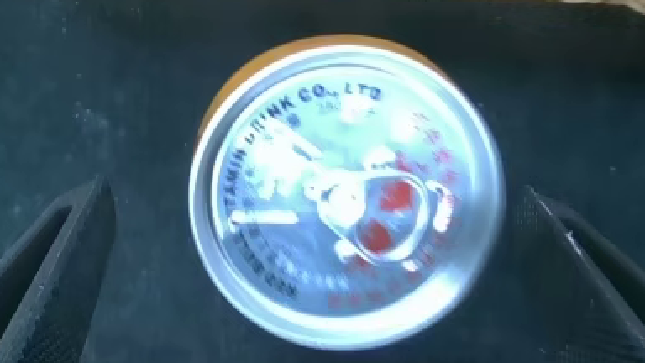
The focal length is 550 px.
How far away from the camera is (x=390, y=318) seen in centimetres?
11.1

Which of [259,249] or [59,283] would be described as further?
[259,249]

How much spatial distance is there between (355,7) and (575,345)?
0.121 metres

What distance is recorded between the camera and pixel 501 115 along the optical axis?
0.622 ft

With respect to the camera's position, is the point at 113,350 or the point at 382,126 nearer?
the point at 382,126

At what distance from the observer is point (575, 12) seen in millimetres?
184

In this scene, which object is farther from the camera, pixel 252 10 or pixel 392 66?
pixel 252 10

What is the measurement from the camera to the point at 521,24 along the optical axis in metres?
0.183

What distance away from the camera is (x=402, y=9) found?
18.1cm

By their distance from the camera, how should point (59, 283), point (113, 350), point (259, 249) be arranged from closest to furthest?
1. point (59, 283)
2. point (259, 249)
3. point (113, 350)

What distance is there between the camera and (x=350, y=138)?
105 millimetres

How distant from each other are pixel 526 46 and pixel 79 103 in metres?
0.149

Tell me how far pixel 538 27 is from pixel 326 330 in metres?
0.127

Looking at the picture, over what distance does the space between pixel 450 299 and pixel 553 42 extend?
111 mm

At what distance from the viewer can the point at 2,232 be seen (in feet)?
0.630

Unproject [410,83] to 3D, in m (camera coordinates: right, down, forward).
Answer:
(0.016, -0.018, 0.104)

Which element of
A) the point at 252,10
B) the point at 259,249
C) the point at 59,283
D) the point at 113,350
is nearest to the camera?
the point at 59,283

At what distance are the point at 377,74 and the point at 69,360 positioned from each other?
7.5 cm

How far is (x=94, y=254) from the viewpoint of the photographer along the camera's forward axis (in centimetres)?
10.5

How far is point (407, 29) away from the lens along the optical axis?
182 mm

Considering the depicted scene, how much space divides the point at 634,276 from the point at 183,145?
138mm

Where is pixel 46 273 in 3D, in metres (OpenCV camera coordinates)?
(-0.046, 0.015, 0.086)

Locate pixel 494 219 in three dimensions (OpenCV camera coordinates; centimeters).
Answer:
(3.2, 0.7, 10.7)
